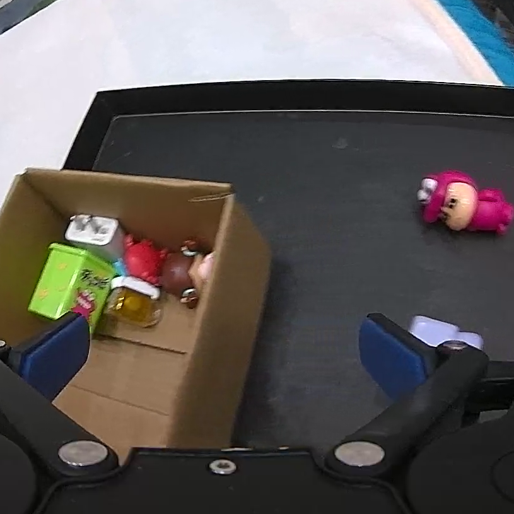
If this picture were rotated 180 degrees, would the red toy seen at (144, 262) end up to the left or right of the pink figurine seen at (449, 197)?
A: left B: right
B
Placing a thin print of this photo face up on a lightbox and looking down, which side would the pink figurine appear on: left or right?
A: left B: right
B
